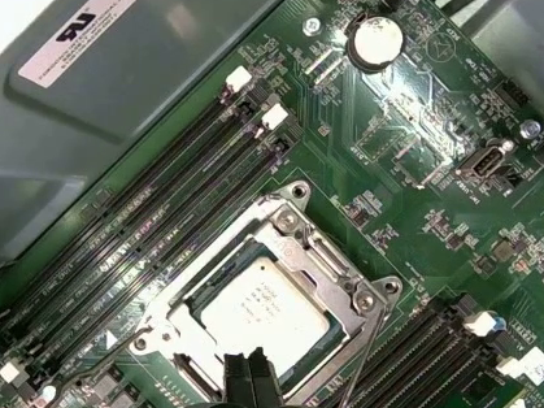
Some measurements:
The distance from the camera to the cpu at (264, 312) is 21.2cm.
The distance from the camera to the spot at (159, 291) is 21.6cm.
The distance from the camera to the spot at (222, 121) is 21.5cm.
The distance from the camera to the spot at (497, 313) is 22.7cm.
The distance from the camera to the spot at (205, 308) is 21.2cm.
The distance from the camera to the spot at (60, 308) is 21.4cm.
